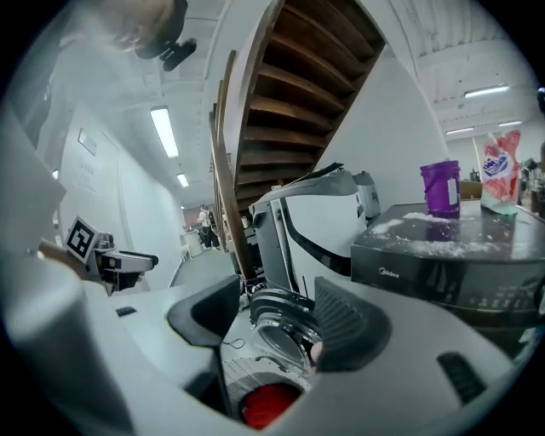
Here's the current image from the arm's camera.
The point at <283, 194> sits 63.1 centimeters from the camera.
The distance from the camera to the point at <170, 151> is 159.4 centimeters.
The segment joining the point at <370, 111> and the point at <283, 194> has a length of 148.1 centimeters.
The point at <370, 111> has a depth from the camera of 98.8 centimeters.
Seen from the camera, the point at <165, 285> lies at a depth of 152.3 centimeters.
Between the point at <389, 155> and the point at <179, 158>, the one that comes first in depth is the point at <389, 155>.
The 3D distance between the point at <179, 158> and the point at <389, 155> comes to 384.4 centimeters.
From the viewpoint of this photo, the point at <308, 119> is 114.0 centimeters away.
